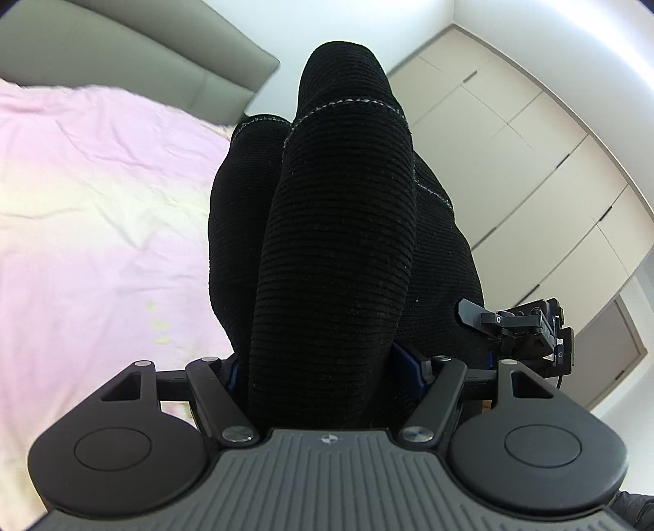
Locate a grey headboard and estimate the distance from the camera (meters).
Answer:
(135, 70), 0.733 meters

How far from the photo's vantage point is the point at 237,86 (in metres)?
1.152

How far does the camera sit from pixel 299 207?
0.295 feet

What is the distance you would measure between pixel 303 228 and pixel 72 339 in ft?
1.222

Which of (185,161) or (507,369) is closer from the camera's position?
(507,369)

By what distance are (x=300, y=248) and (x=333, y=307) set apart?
19 mm

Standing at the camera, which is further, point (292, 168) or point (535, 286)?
point (535, 286)

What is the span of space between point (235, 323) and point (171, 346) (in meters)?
0.311

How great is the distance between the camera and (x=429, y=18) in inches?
61.33

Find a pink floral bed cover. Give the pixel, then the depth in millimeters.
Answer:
(94, 213), 414 millimeters

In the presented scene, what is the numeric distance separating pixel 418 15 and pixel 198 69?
159.9 cm

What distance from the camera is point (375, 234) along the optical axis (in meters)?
0.088

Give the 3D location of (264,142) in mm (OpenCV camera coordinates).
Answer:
(-34, -66, 144)

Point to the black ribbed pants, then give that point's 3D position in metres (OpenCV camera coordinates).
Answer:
[335, 245], at (0.002, -0.007, 0.086)

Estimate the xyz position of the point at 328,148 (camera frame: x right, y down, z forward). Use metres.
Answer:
(-0.001, -0.038, 0.089)

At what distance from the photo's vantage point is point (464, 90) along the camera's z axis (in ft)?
5.528

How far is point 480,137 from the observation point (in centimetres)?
166.6

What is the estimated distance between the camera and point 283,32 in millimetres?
1183

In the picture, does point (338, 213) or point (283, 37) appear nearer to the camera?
point (338, 213)

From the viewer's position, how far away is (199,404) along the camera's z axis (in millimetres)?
71
